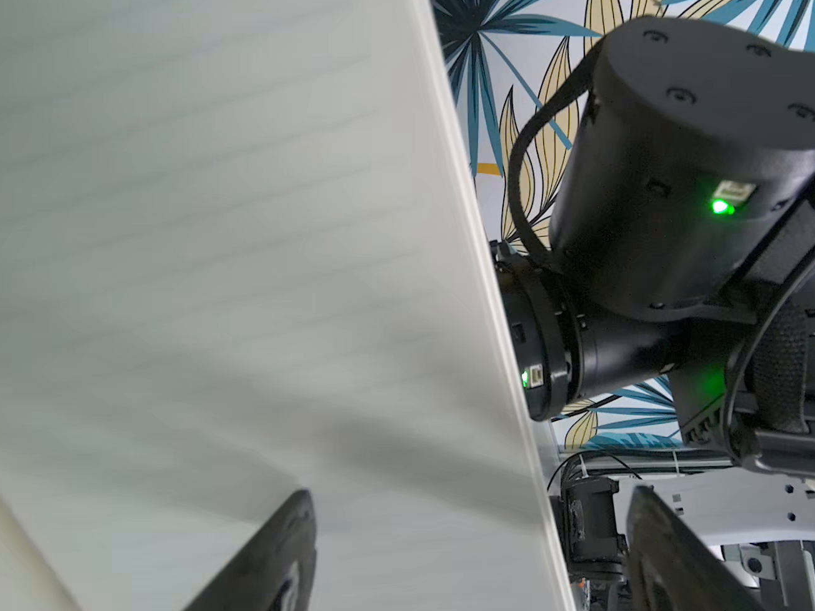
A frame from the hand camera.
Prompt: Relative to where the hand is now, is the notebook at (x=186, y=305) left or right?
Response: The notebook at (x=186, y=305)? left.

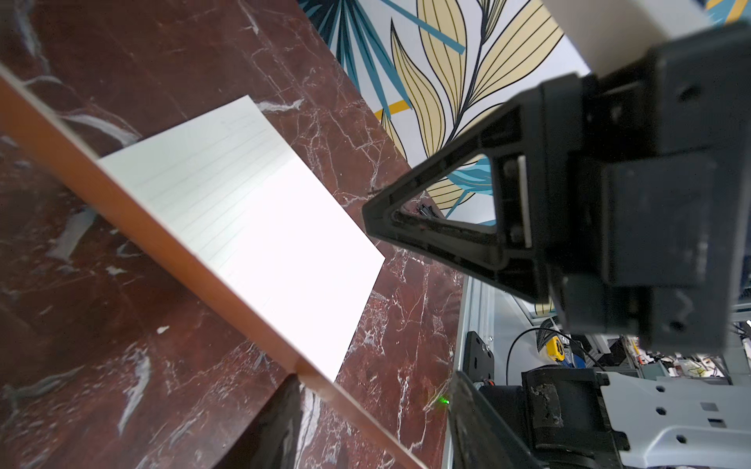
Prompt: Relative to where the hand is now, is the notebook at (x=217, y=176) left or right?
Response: The notebook at (x=217, y=176)? left.

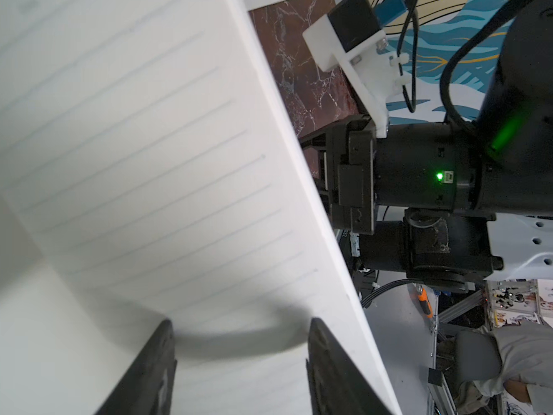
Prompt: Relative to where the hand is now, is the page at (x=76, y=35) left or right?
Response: The page at (x=76, y=35)? left.

